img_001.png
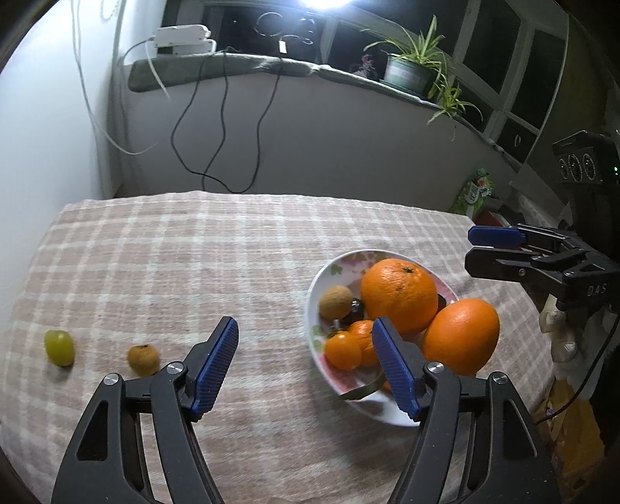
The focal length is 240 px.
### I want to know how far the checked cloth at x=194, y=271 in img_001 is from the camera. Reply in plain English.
The depth of the checked cloth at x=194, y=271 in img_001 is 21.8 cm.

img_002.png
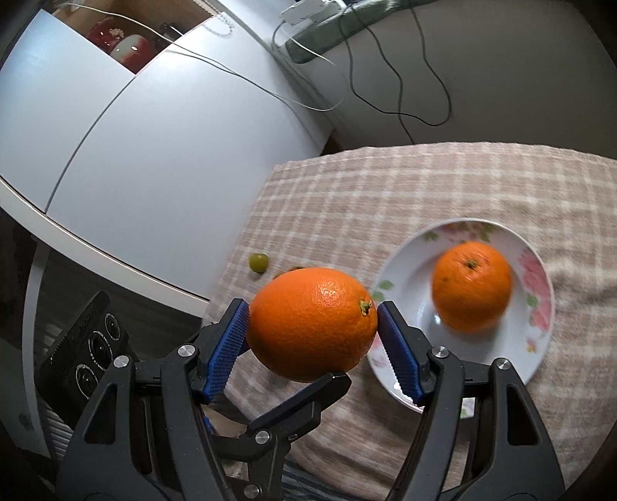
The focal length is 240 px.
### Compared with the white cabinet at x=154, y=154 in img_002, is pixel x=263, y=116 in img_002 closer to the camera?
No.

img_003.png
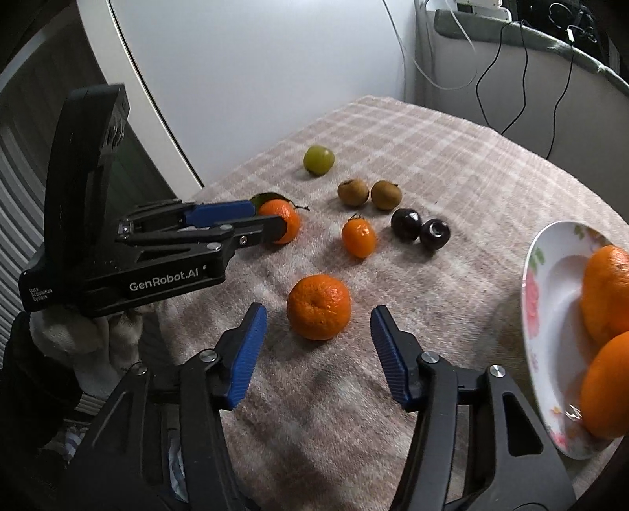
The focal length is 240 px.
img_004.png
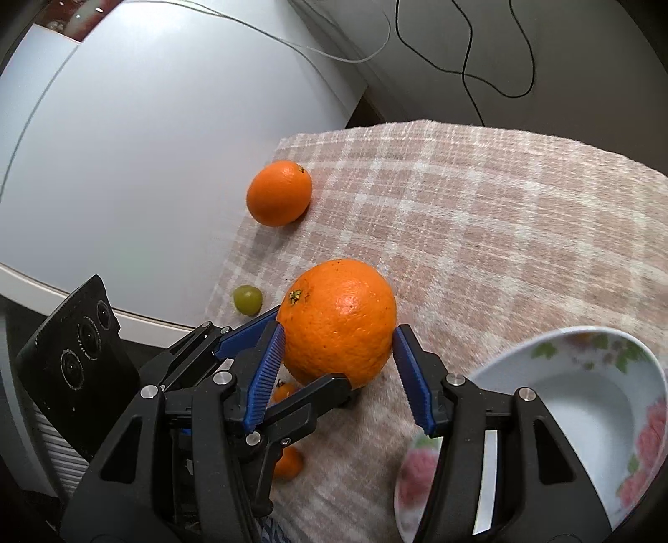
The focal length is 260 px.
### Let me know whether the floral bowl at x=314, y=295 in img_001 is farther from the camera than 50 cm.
No.

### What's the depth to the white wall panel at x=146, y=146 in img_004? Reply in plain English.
The white wall panel at x=146, y=146 in img_004 has a depth from the camera of 24.7 cm.

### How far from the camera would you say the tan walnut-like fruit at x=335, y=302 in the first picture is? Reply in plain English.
The camera sees the tan walnut-like fruit at x=335, y=302 in the first picture at a depth of 17.8 cm.

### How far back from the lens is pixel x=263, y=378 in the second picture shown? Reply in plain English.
Relative to the camera, pixel x=263, y=378 in the second picture shown sits at a depth of 28.6 cm.

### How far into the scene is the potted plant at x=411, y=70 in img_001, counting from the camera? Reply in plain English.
The depth at the potted plant at x=411, y=70 in img_001 is 47.5 cm.

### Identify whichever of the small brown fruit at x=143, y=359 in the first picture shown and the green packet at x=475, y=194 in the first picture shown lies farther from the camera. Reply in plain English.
Looking at the small brown fruit at x=143, y=359 in the first picture shown and the green packet at x=475, y=194 in the first picture shown, the one further back is the green packet.

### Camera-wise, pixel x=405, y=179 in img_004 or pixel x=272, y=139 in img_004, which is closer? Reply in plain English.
Comparing pixel x=405, y=179 in img_004 and pixel x=272, y=139 in img_004, the smaller distance from the camera belongs to pixel x=405, y=179 in img_004.

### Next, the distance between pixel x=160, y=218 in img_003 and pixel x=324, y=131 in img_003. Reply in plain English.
Between pixel x=160, y=218 in img_003 and pixel x=324, y=131 in img_003, the distance is 26.0 cm.

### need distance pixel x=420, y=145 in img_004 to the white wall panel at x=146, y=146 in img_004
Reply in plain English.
Pixel x=420, y=145 in img_004 and the white wall panel at x=146, y=146 in img_004 sit about 33.6 cm from each other.

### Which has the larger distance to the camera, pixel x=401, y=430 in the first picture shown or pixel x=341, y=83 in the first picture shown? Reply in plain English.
Seen from the camera, of pixel x=401, y=430 in the first picture shown and pixel x=341, y=83 in the first picture shown the further one is pixel x=341, y=83 in the first picture shown.

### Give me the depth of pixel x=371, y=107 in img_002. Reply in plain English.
Pixel x=371, y=107 in img_002 sits 54.7 cm from the camera.

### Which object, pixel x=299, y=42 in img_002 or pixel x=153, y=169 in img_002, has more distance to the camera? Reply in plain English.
From the camera's viewpoint, the farther of pixel x=299, y=42 in img_002 and pixel x=153, y=169 in img_002 is pixel x=299, y=42 in img_002.

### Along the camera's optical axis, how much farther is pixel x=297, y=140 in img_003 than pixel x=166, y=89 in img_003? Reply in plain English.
From the viewpoint, pixel x=297, y=140 in img_003 is farther than pixel x=166, y=89 in img_003 by approximately 10.8 cm.

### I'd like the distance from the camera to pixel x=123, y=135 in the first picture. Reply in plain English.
Seen from the camera, pixel x=123, y=135 in the first picture lies at a depth of 39.9 cm.

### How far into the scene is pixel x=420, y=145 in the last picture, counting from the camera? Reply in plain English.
The camera is separated from pixel x=420, y=145 in the last picture by 21.2 cm.

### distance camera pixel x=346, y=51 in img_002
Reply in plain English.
The estimated depth of pixel x=346, y=51 in img_002 from the camera is 41.3 cm.

